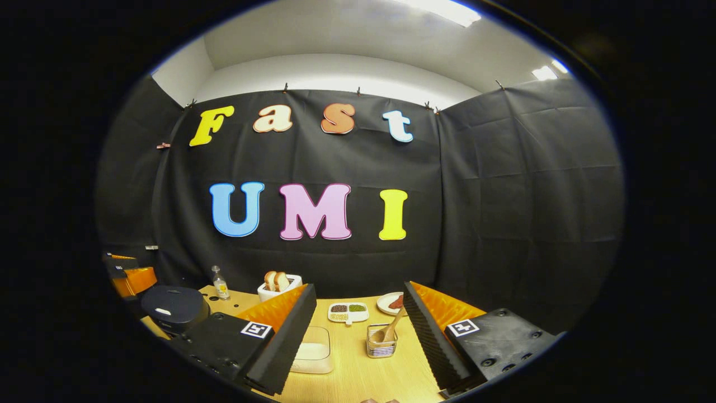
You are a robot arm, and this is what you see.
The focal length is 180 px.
> How much distance separates the camera from pixel 308,87?
About 104.3 centimeters.
> Checking: how far is pixel 343,242 from my camera right now?
About 89.4 centimeters.
> Pixel 503,226 and pixel 473,126: which is further from the camera?
Pixel 473,126.
> Who is nearer to the camera, pixel 280,268 or pixel 360,163?
Pixel 280,268.
> Distance, pixel 280,268 to pixel 343,242?
About 36.3 centimeters.
